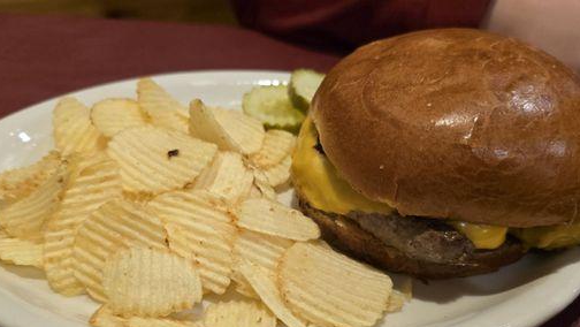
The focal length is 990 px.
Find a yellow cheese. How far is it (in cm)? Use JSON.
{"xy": [485, 236], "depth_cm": 34.7}
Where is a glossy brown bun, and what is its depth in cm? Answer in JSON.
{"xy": [467, 130], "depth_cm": 33.5}
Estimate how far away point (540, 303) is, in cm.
33.4
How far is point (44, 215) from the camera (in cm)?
36.4
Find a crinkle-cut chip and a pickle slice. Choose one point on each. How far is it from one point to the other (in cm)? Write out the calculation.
Crinkle-cut chip: pixel (73, 214), depth ≈ 35.8 cm
Pickle slice: pixel (273, 108), depth ≈ 46.1 cm
Difference across the image ≈ 8.4 cm
Depth difference = 46.1 − 35.8 = 10.3 cm
Straight-line distance = √(difference across the image² + depth difference²) = √(8.4² + 10.3²) = 13.3 cm
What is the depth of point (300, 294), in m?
0.342
